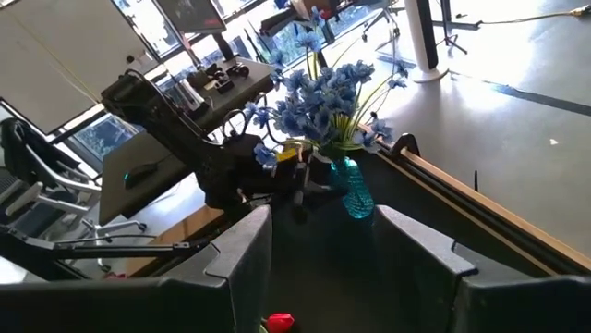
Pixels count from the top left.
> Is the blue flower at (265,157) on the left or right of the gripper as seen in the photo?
Hmm, left.
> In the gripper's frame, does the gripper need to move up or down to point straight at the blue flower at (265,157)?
The gripper should go down.
